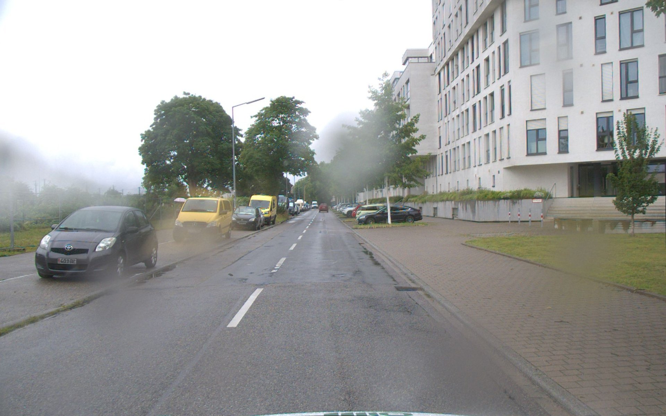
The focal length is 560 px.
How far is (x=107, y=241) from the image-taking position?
11926 millimetres

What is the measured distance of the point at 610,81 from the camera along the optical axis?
3522 centimetres

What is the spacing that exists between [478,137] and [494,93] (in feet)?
18.4

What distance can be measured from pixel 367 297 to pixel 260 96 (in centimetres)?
3328

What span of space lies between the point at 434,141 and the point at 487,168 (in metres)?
20.1

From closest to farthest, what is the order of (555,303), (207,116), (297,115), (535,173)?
(555,303), (535,173), (297,115), (207,116)

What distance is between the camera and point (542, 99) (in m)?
37.9

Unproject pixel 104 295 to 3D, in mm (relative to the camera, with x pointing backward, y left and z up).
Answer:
(-9791, 4095, -1520)

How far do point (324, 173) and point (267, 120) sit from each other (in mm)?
9577

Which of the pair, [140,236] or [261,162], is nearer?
[140,236]

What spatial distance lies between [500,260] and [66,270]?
959cm

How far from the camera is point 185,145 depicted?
71.1 m

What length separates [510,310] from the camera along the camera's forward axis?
759 centimetres

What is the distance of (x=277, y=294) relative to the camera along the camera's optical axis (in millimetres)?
9139

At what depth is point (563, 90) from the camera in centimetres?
3704

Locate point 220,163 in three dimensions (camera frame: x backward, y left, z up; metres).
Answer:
(-72.77, 15.37, 5.07)

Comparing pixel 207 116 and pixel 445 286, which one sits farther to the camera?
pixel 207 116

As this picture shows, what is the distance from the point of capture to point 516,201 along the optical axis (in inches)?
1407

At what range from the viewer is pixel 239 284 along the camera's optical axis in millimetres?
10299

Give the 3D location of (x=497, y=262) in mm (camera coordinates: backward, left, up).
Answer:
(-12971, -3697, -1278)

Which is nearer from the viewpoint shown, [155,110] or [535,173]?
[535,173]

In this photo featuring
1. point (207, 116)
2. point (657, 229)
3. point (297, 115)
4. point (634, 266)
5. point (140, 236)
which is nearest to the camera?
point (634, 266)

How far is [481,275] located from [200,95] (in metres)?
69.5
